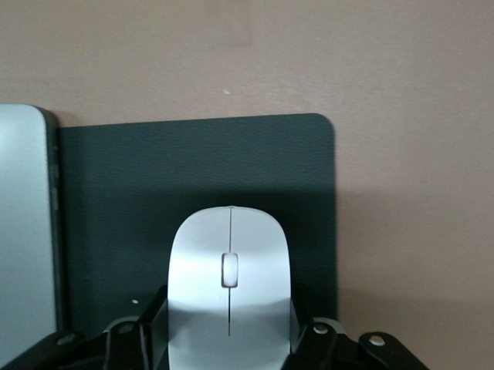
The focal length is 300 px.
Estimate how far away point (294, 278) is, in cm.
15.7
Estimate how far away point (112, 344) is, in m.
0.104
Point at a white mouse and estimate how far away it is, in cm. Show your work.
Position in the image: (228, 273)
Edges: (168, 288), (290, 288)
Span in pixels = 290 - 168 = 122 px
Actual span ≈ 5.3 cm
Distance from the camera = focal length × actual span / span in pixels = 300 × 5.3 / 122 = 13.0 cm
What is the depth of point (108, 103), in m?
0.157
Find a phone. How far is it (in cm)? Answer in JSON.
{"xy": [32, 302], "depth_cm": 15.7}
